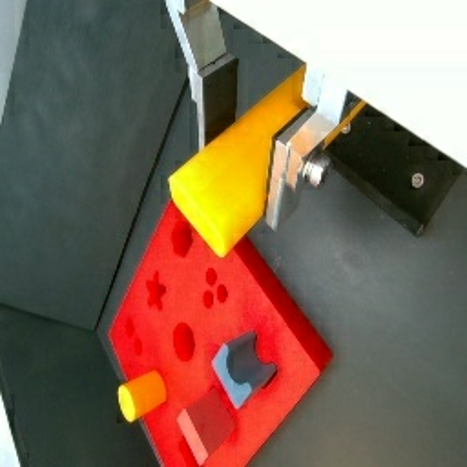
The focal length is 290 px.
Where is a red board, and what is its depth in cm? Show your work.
Location: (183, 301)
Edge pixels: (128, 288), (283, 415)
Span in pixels = sqrt((283 - 128)^2 + (415 - 288)^2) = 200 px
True span: about 24.7 cm
Distance = focal length * true span / span in pixels = 290 * 24.7 / 200 = 35.8 cm
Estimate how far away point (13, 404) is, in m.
0.420
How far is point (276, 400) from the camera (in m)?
0.279
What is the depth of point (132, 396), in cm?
32.8
